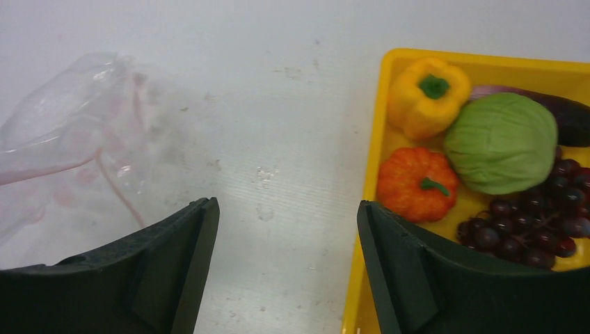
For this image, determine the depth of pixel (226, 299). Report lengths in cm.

36.0 centimeters or so.

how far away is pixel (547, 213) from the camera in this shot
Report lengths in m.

Estimated at 0.282 meters.

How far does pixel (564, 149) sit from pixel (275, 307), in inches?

Roughly 14.5 inches in a straight line.

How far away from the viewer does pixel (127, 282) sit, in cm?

About 6.9 centimeters from the camera.

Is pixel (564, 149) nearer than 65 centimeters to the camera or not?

yes

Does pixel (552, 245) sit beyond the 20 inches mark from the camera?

no

